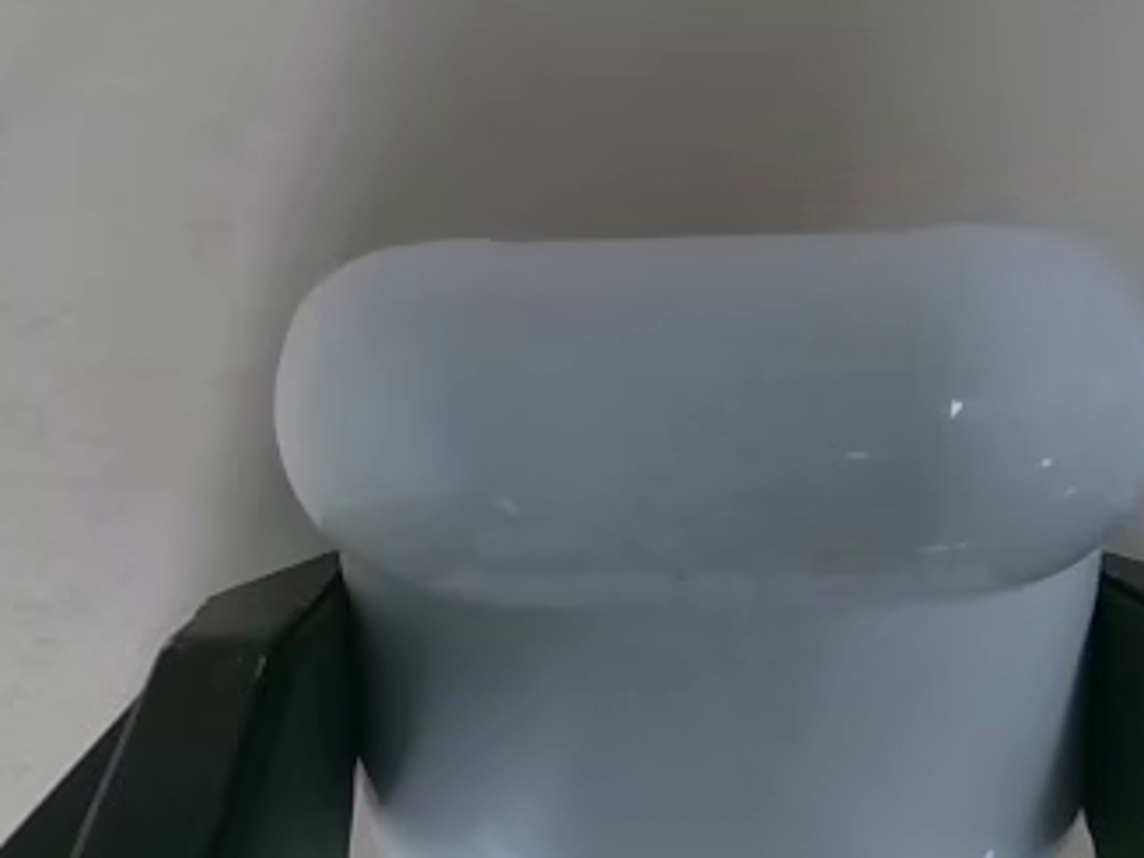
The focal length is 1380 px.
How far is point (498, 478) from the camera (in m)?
0.08
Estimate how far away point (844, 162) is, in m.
0.09
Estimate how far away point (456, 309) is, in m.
0.08
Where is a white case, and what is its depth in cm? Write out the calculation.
Position in the image: (722, 600)
Edges: (351, 591), (1096, 591)
Apparent size = 1096 - 351 = 745 px
True size: about 4.7 cm
Distance from the camera = focal length * true size / apparent size = 1380 * 4.7 / 745 = 8.7 cm
